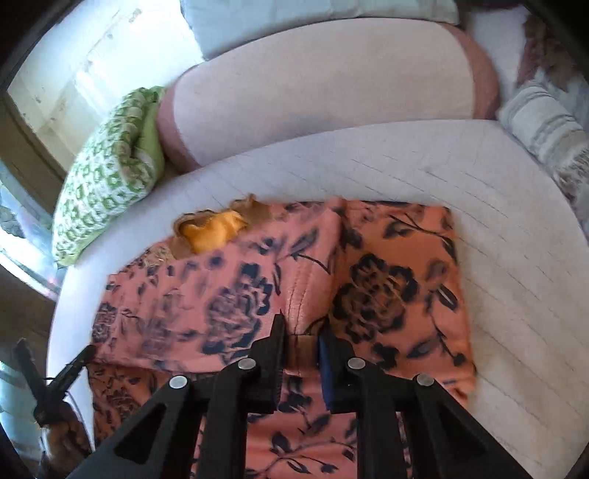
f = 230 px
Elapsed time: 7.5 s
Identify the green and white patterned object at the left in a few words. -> A pillow or cushion
camera to point column 410, row 139 longer than camera to point column 179, row 206? -> no
From where this photo was taken, how far away is the pink bolster at column 324, row 92 in centimeters? -> around 32.4 cm
Is point column 301, row 70 farther from the camera than point column 166, row 112? -> no
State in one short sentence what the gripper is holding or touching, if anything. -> The gripper is pinching a fold of an orange-pink garment with a dark floral print.
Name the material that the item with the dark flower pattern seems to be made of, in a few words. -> Soft woven fabric
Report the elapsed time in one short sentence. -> The elapsed time is 7.5 seconds.
Give me the range from the camera to point column 405, row 139. Report lengths in centimeters. -> around 26.0 cm
